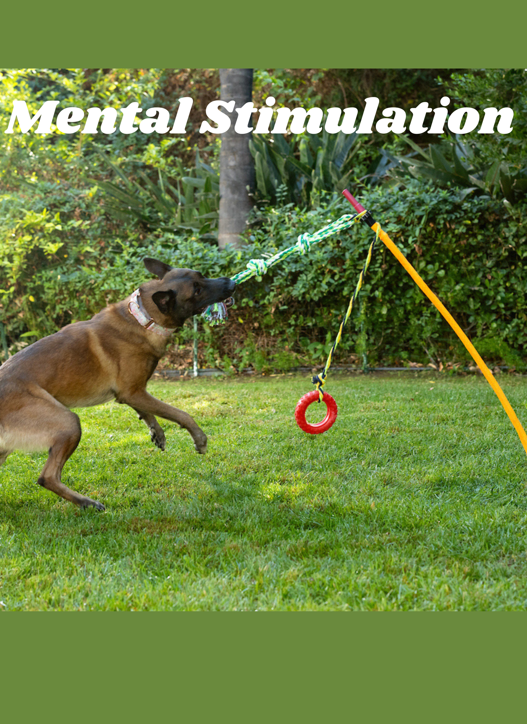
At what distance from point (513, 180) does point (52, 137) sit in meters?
10.7

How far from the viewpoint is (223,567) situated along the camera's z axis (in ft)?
9.26

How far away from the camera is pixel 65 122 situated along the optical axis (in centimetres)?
1209

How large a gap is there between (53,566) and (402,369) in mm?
6225

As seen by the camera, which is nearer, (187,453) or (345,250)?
(187,453)

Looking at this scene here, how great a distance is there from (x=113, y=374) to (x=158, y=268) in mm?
882

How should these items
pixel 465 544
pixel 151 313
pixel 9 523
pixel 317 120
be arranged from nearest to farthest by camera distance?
pixel 465 544 → pixel 9 523 → pixel 151 313 → pixel 317 120

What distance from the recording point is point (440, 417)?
558cm

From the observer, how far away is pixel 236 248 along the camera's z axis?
908 cm

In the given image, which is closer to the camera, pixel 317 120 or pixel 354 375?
pixel 354 375

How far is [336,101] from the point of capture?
43.8 ft

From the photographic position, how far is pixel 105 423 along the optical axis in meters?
5.91

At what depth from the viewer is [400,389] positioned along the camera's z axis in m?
7.07

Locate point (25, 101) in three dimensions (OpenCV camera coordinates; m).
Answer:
(-4.53, -4.95, 11.90)

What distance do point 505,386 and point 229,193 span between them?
4.96 meters

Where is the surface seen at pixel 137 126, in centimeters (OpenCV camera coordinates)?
(-264, -493, 1307)

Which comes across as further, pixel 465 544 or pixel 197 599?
pixel 465 544

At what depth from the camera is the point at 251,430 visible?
17.8 feet

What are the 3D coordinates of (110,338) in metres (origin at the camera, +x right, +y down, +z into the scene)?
(-1.03, -0.16, 4.21)

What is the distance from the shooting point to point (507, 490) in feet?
12.2

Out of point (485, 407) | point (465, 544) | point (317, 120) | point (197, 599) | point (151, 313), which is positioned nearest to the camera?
point (197, 599)

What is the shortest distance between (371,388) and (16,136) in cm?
866

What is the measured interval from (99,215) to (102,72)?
479 cm
